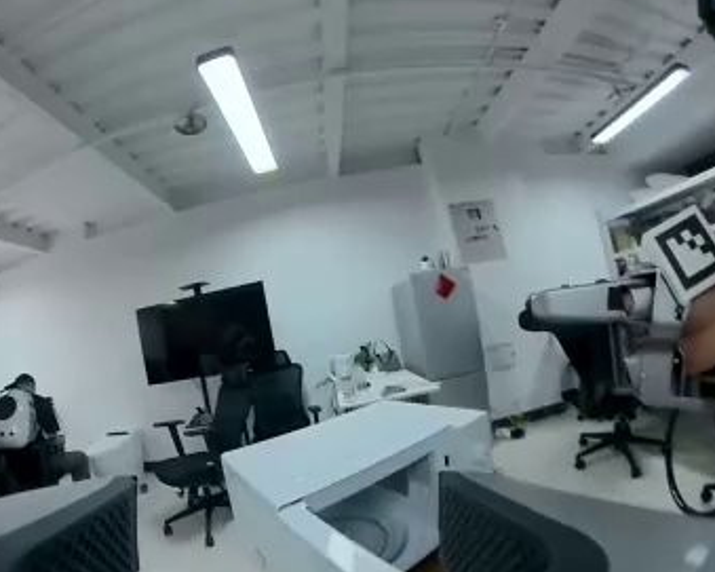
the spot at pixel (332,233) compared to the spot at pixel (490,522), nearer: spot at pixel (490,522)
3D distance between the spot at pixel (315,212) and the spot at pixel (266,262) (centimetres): 70
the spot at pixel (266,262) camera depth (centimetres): 295
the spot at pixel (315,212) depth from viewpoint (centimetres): 313
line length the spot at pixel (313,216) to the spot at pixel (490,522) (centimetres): 318
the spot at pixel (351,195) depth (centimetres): 322
